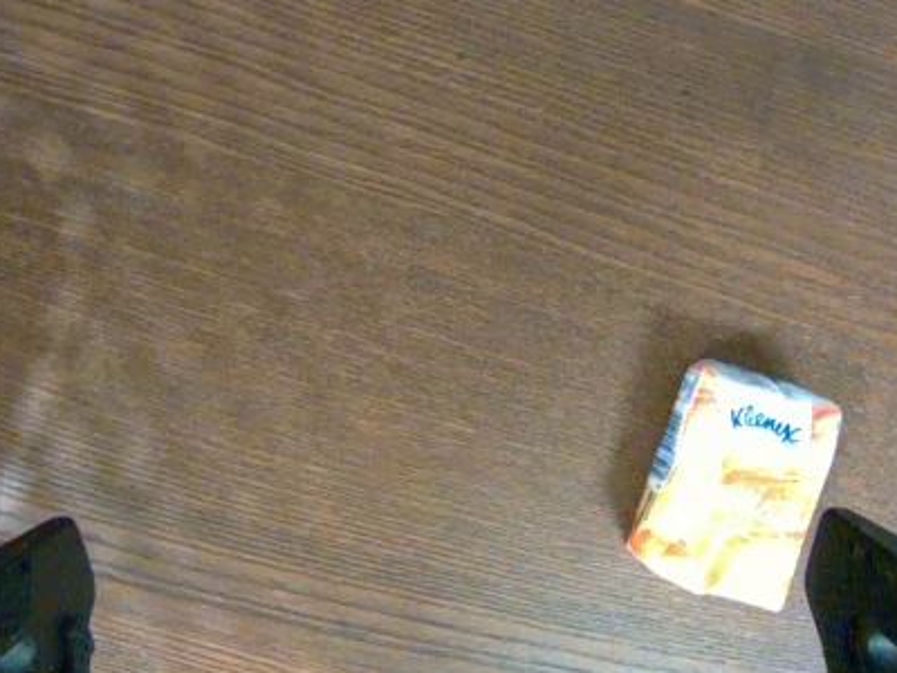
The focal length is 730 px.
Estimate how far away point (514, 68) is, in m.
0.272
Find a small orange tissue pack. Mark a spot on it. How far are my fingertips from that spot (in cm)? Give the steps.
Where the fingertips would meet: at (447, 555), depth: about 9.5 cm
Small orange tissue pack: at (750, 443), depth: about 24.9 cm
Ahead = object depth - fingertip depth = 24.9 - 9.5 = 15.4 cm
Right of the fingertips: about 10.2 cm
Down from the fingertips: about 1.6 cm
Straight-line distance = sqrt(ahead^2 + right^2 + down^2) = sqrt(15.4^2 + 10.2^2 + 1.6^2) = 18.5 cm
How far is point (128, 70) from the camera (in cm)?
26.5
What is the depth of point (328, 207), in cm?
26.9
